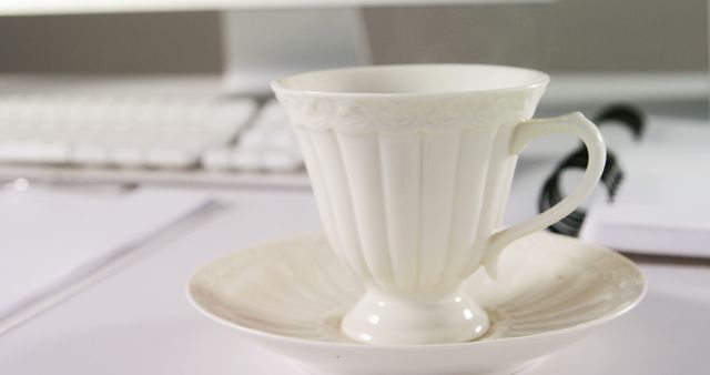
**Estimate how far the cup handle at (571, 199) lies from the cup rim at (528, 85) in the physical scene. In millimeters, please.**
39 mm

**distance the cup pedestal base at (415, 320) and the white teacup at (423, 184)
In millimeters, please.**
47 mm

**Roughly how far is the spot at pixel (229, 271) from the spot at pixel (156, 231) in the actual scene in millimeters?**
105 mm

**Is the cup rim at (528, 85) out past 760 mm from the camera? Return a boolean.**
false

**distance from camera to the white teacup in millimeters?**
426 mm

